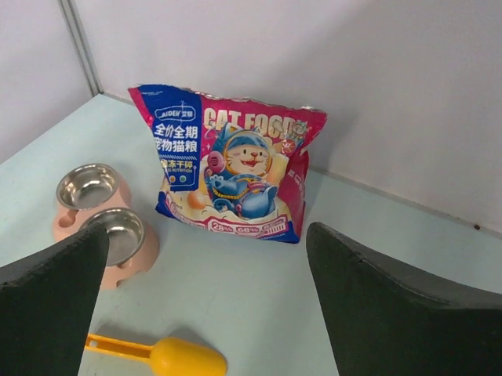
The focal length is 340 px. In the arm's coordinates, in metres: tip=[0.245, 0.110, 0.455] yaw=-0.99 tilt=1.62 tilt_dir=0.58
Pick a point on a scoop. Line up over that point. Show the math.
Scoop: pixel (177, 358)
Where the gripper would land: below the picture
Offset right in the picture ~ -0.071 m
Offset up in the picture ~ 0.060 m
Picture right, in the arm's axes = (cos(yaw), sin(yaw)) = (cos(-0.99), sin(-0.99)) = (0.549, -0.836)
Picture up, in the arm's axes = (-sin(yaw), cos(yaw)) = (0.836, 0.549)
Move = offset right * picture right + offset up * picture up = -0.071 * (0.549, -0.836) + 0.060 * (0.836, 0.549) = (0.011, 0.092) m
Goal = tip + move = (0.245, 0.110) + (0.011, 0.092) = (0.256, 0.202) m
Length of the move = sqrt(0.011**2 + 0.092**2) = 0.093 m
Lined up before moving (within 0.02 m)? 0.093 >= 0.02, so no
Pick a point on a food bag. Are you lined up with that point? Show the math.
Food bag: pixel (232, 142)
Where the gripper would land: below the picture
Offset right in the picture ~ 0.025 m
Offset up in the picture ~ 0.330 m
Picture right, in the arm's axes = (cos(yaw), sin(yaw)) = (cos(-0.99), sin(-0.99)) = (0.549, -0.836)
Picture up, in the arm's axes = (-sin(yaw), cos(yaw)) = (0.836, 0.549)
Move = offset right * picture right + offset up * picture up = 0.025 * (0.549, -0.836) + 0.330 * (0.836, 0.549) = (0.290, 0.160) m
Goal = tip + move = (0.245, 0.110) + (0.290, 0.160) = (0.535, 0.270) m
Length of the move = sqrt(0.290**2 + 0.160**2) = 0.331 m
Lined up (within 0.02 m)? 0.331 >= 0.02, so no
